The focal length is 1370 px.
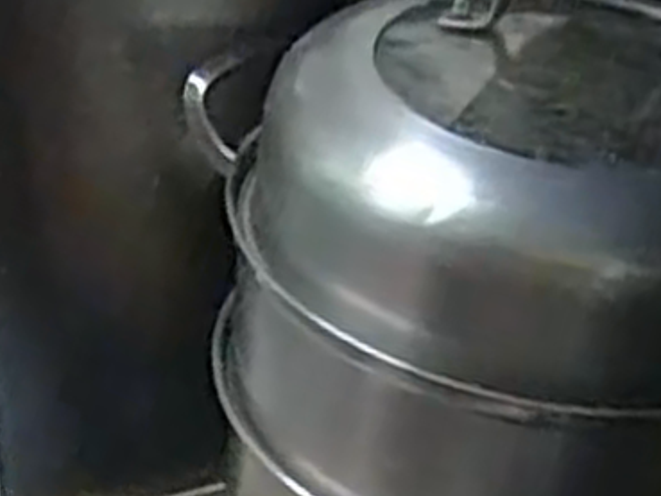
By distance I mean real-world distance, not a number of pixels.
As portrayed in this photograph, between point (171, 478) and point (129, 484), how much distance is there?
30 mm

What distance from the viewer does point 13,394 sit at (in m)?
0.897

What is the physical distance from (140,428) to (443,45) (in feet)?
1.262

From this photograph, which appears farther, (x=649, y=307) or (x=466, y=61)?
(x=466, y=61)

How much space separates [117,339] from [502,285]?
42.0 centimetres

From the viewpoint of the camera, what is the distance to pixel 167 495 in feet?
2.826

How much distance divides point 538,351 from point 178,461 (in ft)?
1.359

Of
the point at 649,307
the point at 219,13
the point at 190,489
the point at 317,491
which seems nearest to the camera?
the point at 649,307

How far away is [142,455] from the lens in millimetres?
867

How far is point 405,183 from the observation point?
0.508m

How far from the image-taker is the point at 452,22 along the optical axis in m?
0.578

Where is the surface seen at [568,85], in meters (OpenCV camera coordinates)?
(0.094, -0.064, 0.563)

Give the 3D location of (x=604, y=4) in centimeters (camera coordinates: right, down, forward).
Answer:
(12.0, -10.6, 62.8)

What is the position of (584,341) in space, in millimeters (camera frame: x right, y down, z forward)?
(89, 34, 492)

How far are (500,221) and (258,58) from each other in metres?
0.249

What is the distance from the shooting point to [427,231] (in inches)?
19.33

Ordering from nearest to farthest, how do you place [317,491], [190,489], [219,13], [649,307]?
[649,307] → [317,491] → [219,13] → [190,489]

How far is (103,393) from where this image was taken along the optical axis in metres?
0.868

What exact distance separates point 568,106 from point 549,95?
1.2 centimetres

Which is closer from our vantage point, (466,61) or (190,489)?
(466,61)

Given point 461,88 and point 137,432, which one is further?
point 137,432

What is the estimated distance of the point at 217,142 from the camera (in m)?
0.653

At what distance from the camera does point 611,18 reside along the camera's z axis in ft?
2.006
